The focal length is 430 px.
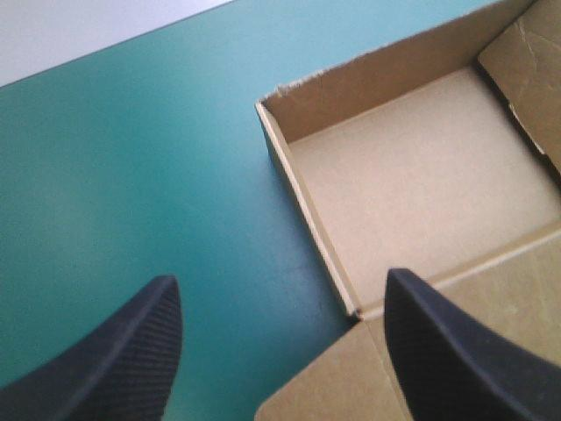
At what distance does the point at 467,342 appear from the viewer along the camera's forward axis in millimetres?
79

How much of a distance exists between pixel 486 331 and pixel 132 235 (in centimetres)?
38.2

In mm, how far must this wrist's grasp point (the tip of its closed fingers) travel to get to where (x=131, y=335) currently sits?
45

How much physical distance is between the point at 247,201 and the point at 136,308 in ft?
1.05

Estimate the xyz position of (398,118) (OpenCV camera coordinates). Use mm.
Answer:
(116, -67, 414)

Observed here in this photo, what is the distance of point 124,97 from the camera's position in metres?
0.47

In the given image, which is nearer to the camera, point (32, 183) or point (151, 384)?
point (151, 384)

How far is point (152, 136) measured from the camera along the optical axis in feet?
1.48

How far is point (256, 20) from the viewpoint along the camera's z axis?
48.0 cm

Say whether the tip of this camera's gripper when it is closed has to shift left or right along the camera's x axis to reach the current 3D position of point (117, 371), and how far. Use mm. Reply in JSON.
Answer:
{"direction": "left", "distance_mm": 30}

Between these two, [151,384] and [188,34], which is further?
[188,34]

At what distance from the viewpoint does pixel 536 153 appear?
0.39m

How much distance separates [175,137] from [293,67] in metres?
0.14

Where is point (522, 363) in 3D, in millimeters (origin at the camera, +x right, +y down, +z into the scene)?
(41, 29, 72)

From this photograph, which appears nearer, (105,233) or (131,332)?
(131,332)

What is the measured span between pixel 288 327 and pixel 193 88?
0.865 feet

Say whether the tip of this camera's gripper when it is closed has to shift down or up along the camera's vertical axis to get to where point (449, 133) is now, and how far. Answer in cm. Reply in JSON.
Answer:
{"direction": "up", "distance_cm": 8.3}

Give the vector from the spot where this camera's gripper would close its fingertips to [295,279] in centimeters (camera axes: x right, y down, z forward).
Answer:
(1.5, 5.0, 26.7)

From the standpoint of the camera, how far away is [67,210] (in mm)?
439

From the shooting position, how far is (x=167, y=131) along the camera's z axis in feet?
1.48

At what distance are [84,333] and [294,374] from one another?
193 millimetres

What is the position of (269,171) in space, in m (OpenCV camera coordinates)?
(-0.007, -0.017, 0.424)

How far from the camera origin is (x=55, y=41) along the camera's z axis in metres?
0.50

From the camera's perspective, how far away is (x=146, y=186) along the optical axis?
43.5 cm
